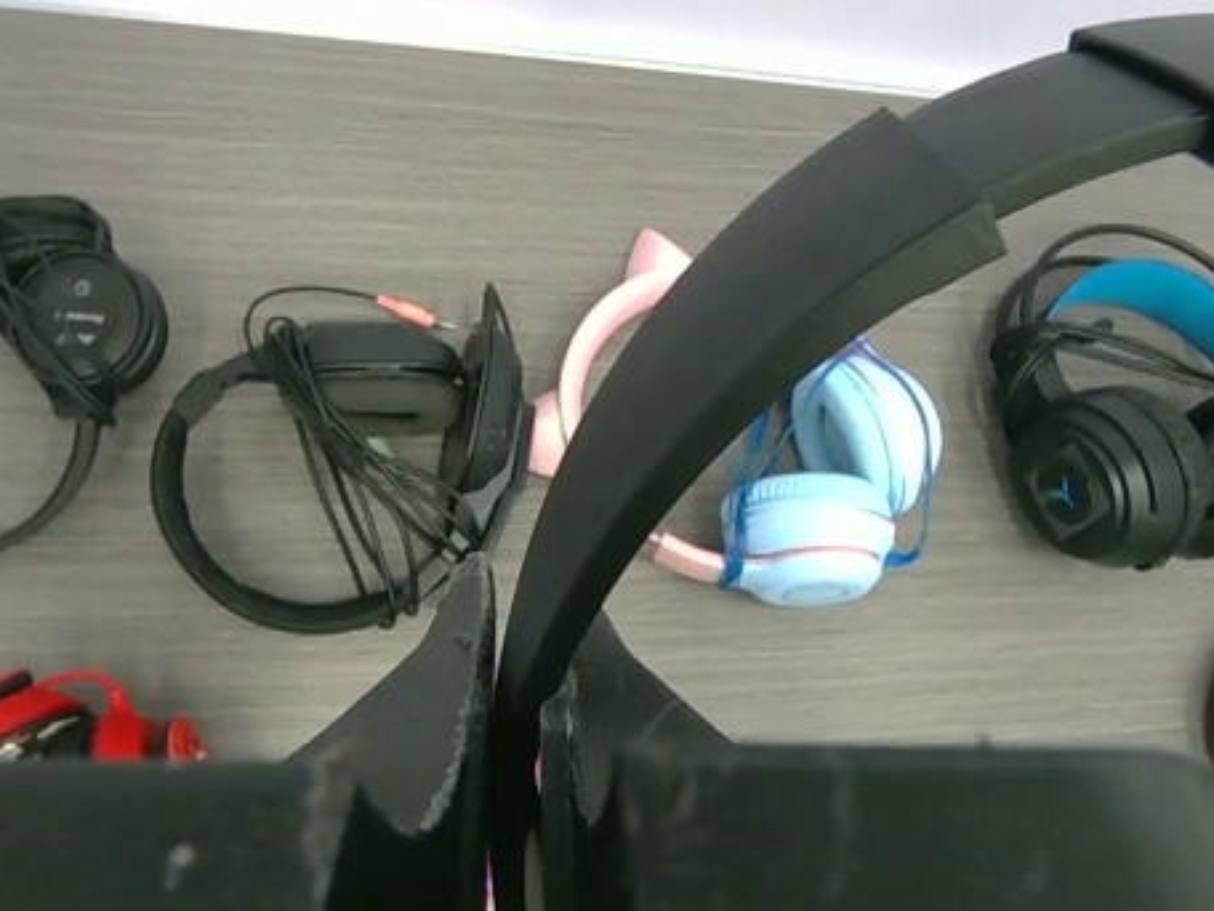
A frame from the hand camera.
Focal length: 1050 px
Query: Quick one: is the earcup located at 818,531 under 9.6 cm wide?
A. No
B. Yes
Result: B
Query: Which is at a greater distance from the camera, the headband located at 887,217 or the headphones located at 35,265?
A. the headband
B. the headphones
Result: B
Query: What's the length of the vector from the headphones located at 35,265 to the earcup located at 818,531?
A. 143.1 cm
B. 39.3 cm
C. 93.0 cm
D. 60.5 cm
Result: B
